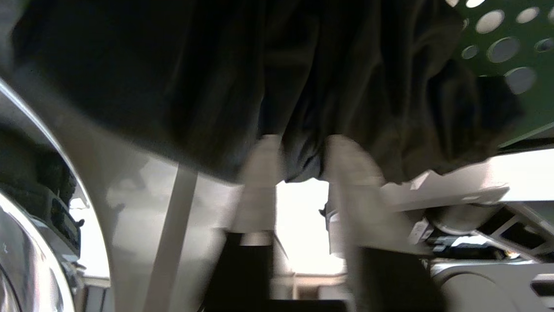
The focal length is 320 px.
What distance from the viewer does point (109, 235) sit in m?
0.298

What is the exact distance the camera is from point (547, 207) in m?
0.446

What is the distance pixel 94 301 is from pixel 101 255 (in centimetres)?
3.9

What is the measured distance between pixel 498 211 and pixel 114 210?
21.18 inches

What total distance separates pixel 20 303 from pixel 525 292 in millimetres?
543

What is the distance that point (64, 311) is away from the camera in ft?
0.812

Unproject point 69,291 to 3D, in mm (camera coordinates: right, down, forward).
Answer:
(-165, 107, 249)

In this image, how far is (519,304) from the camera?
40.0cm

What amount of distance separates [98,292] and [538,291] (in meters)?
0.521

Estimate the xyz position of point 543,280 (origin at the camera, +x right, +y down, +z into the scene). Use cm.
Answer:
(35.4, 16.6, 41.6)

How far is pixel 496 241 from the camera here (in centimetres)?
52.4

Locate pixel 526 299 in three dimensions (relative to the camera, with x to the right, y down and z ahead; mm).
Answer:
(322, 185, 403)

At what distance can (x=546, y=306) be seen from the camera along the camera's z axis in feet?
1.304

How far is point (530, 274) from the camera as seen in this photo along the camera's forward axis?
41.8 cm

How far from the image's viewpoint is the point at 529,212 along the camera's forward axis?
1.482 feet

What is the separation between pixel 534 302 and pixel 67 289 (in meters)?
0.525

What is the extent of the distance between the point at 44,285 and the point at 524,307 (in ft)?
1.720

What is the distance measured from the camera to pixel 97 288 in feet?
0.920
